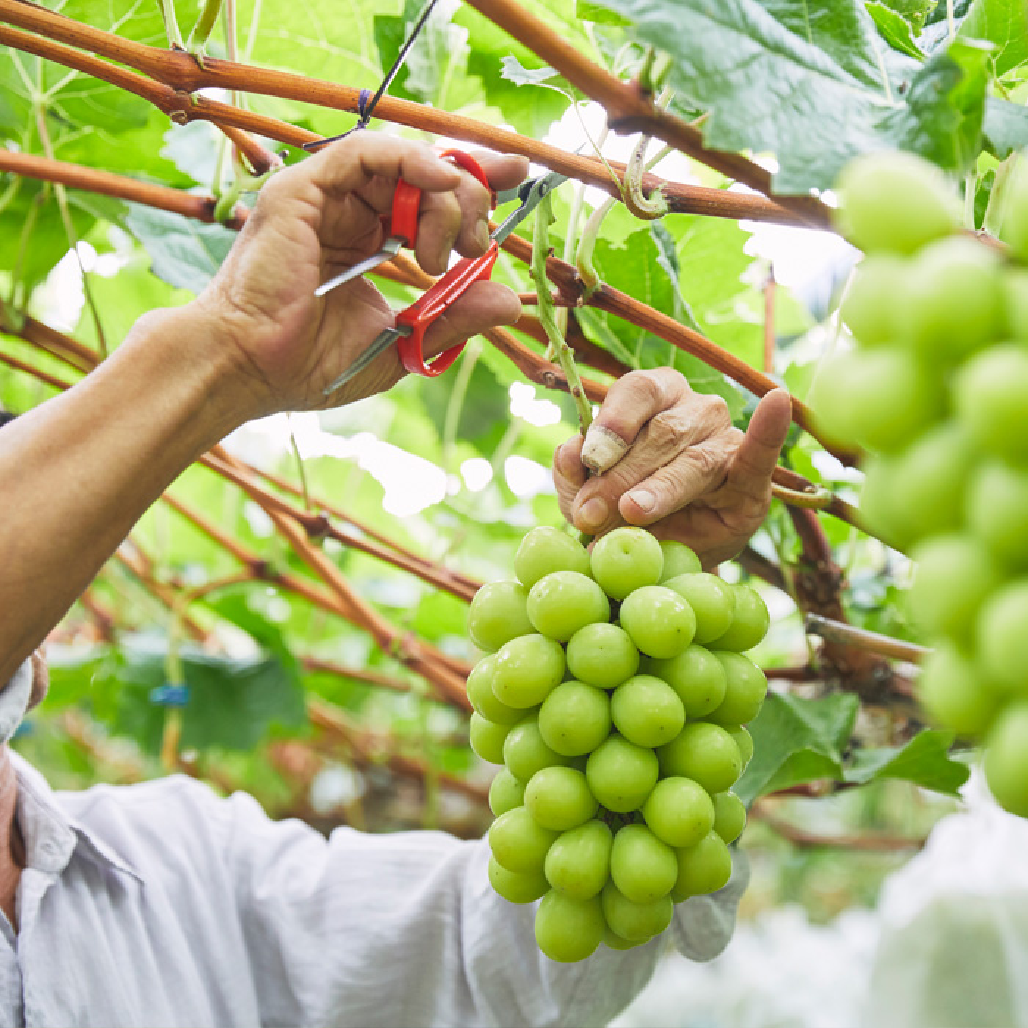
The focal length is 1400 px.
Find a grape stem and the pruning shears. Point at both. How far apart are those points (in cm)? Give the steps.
Grape stem: at (551, 313), depth: about 63.7 cm
Pruning shears: at (442, 285), depth: about 63.7 cm
Offset across the image: about 5.1 cm
Depth offset = 63.7 - 63.7 = 0.0 cm
Distance = sqrt(offset across the image^2 + depth offset^2) = sqrt(5.1^2 + 0.0^2) = 5.1 cm
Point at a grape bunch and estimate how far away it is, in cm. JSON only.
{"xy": [611, 730], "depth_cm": 58.9}
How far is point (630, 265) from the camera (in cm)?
75.5
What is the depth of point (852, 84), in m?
0.537
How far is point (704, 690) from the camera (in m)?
0.584
